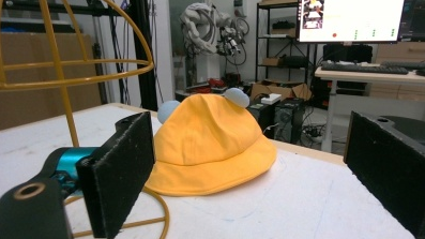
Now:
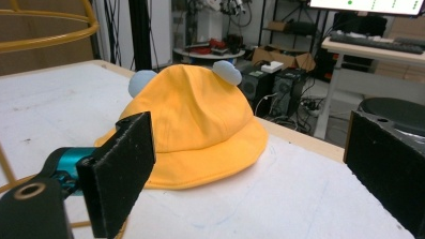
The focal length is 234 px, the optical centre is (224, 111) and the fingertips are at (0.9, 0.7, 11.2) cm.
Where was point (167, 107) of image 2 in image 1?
[191, 128]
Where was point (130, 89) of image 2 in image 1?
[159, 117]
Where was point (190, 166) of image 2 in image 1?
[214, 175]
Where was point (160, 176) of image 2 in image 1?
[190, 184]
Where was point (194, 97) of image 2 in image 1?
[213, 119]
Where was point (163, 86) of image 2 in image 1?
[186, 112]
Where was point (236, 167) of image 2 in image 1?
[253, 173]
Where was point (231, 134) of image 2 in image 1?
[246, 147]
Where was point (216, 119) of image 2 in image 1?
[233, 135]
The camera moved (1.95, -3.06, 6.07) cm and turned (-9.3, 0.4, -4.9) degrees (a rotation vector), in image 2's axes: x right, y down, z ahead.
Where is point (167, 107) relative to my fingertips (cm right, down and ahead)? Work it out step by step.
Same point in image 1: (191, 128)
Lens distortion: small
Corrected for the turn = (191, 128) rotated by (9.3, -0.4, 4.9) degrees = (190, 87)
Disparity in x = 190 - 167 = 23 px
Pixels from centre = 190 - 224 = -34 px
Depth = (focal length * move right - pixels from centre * move ahead) / disparity = (234 * 1.95 - (-34) * 6.07) / 23 = (456.3 - (-206.38)) / 23 = 662.68 / 23 = 28.8 cm
Right of the camera = (x - centre x) * depth / focal length = (167 - 224) * 28.8 / 234 = -7.0 cm
Down from the camera = (y - centre y) * depth / focal length = (107 - 111) * 28.8 / 234 = -0.5 cm
Offset = (right, down, depth) - fingertips = (-7.0, -0.5, 28.8) - (0.9, 0.7, 11.2) = (-7.9, -1.2, 17.6) cm
Is that point where the fingertips would close? no
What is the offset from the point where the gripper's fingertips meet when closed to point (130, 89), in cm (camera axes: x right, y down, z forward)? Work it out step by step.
Same point in image 1: (159, 117)
Lens distortion: small
Corrected for the turn = (159, 117) rotated by (9.3, -0.4, 4.9) degrees = (158, 73)
Disparity in x = 158 - 130 = 28 px
Pixels from centre = 158 - 224 = -66 px
Depth = (focal length * move right - pixels from centre * move ahead) / disparity = (234 * 1.95 - (-66) * 6.07) / 28 = (456.3 - (-400.62)) / 28 = 856.92 / 28 = 30.6 cm
Right of the camera: about -12.5 cm
Down from the camera: about -2.9 cm
Offset = (right, down, depth) - fingertips = (-12.5, -2.9, 30.6) - (0.9, 0.7, 11.2) = (-13.4, -3.6, 19.4) cm
Is that point where the fingertips would close? no
